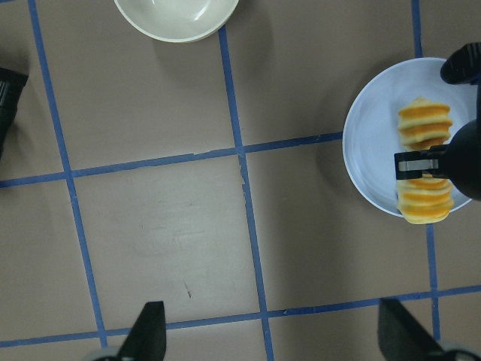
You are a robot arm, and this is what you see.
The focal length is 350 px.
Does aligning the hand with the bowl located at [167, 20] involve moving right?
Answer:
no
The bowl located at [167, 20] is how far from the camera? Report lengths in cm.
Answer:
42.9 cm
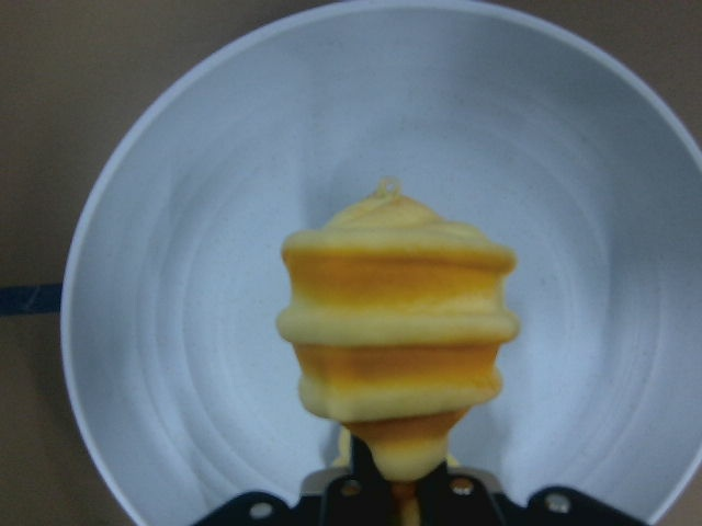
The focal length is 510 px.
Does aligning the hand with the bowl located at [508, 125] involve moving right?
Answer:
yes
The bowl is how far from the camera? Report lengths in cm.
Answer:
15.7 cm
